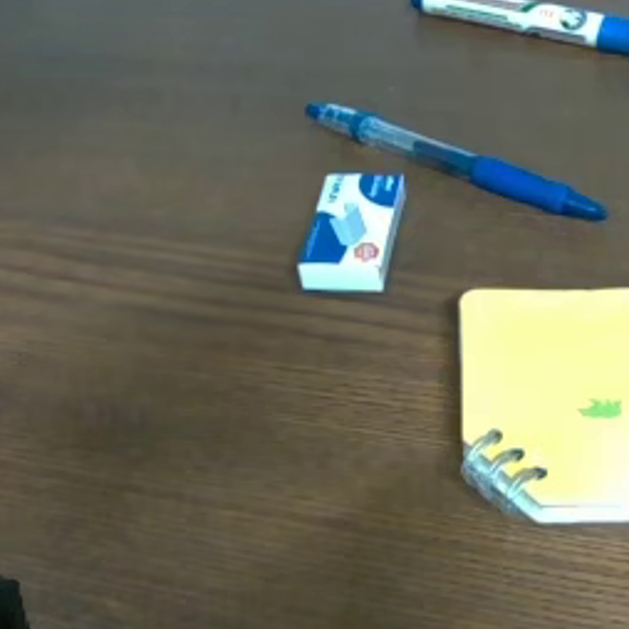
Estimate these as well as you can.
> Would the small white-blue eraser box go between two walls 2 cm apart? (yes/no)
no
> How far into the scene is the small white-blue eraser box, counting from the camera (cm)? No need to be exact.
28
> How far does the camera sit from the blue marker at (558,23) (cm)? No need to be exact.
38
